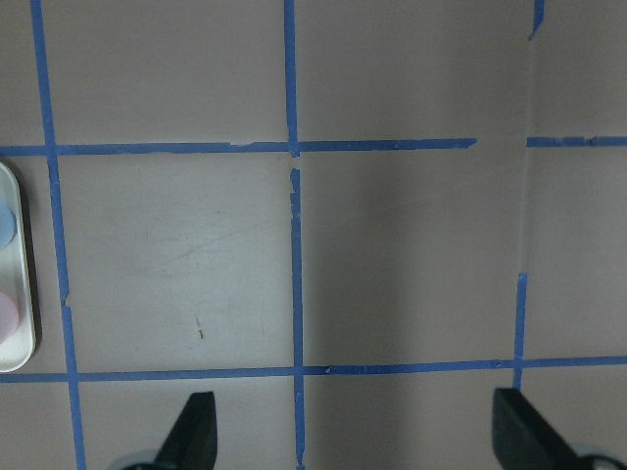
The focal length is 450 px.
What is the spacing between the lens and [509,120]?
0.461 metres

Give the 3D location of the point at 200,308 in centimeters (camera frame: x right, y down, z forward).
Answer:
(-12.2, 7.6, 47.9)

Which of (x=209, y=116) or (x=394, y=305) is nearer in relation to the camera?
(x=209, y=116)

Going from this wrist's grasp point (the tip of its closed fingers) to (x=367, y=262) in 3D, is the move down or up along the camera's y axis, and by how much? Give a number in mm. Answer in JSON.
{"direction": "up", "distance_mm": 30}

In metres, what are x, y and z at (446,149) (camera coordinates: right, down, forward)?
(0.132, -0.089, 0.463)

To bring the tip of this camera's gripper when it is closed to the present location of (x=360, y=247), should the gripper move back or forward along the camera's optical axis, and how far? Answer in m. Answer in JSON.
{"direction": "forward", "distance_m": 0.315}

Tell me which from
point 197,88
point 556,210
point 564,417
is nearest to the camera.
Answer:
point 197,88

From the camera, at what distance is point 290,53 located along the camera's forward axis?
0.444 meters

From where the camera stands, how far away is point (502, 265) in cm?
48.3

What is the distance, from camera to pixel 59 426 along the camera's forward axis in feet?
1.616

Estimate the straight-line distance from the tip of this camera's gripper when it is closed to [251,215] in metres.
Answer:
0.326

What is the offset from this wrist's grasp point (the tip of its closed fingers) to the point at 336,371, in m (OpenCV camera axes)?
(0.010, 0.089, 0.334)

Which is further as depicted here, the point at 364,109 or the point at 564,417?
the point at 564,417

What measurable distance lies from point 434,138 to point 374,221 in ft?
0.339

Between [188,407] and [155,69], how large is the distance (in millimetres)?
394

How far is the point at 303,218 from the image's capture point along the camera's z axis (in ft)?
1.538

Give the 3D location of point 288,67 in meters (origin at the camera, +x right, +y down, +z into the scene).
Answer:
(-0.027, -0.167, 0.446)

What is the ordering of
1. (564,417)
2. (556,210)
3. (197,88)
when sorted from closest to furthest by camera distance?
(197,88), (556,210), (564,417)

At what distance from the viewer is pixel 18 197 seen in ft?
1.461

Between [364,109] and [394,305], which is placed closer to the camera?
[364,109]

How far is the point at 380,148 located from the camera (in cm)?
46.0

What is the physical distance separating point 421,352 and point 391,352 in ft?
0.109

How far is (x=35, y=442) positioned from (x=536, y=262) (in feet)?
1.891

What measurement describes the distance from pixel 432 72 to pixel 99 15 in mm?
327

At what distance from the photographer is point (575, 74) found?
1.497ft

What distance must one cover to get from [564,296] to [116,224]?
1.574 feet

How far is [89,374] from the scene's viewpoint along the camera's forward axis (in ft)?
1.593
